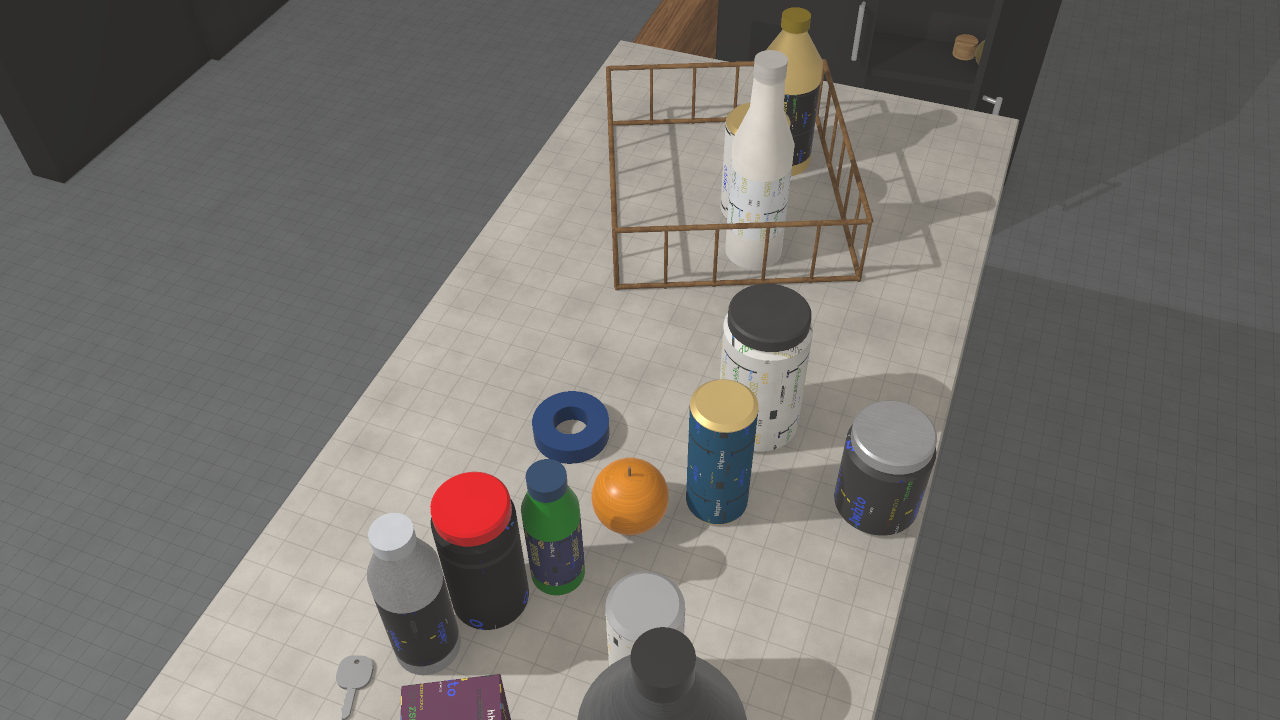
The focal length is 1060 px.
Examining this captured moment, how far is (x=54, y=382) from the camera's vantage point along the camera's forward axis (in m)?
2.046

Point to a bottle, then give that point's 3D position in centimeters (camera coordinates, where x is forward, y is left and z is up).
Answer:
(552, 529), at (78.8, 6.5, -12.6)

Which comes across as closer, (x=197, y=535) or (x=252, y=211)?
(x=197, y=535)

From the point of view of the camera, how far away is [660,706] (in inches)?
19.28

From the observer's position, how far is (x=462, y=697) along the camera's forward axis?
72.1 centimetres

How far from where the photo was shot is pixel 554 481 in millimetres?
770

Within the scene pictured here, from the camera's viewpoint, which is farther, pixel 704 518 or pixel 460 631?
pixel 704 518

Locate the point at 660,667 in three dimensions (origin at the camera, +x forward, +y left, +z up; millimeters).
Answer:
(483, -9, -140)

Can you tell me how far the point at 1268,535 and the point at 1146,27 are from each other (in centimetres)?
163.8

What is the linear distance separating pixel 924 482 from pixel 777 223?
313 mm

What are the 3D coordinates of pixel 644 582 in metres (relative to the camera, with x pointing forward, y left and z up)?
(0.713, -0.003, -0.149)

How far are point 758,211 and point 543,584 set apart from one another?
0.433m

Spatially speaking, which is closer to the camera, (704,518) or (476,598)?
(476,598)

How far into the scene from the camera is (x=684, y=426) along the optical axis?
97.3cm

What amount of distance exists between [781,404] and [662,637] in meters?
0.433

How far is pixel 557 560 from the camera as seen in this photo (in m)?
0.819

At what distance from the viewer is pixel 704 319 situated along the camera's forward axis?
1.065 meters

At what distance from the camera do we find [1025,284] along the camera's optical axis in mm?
2205
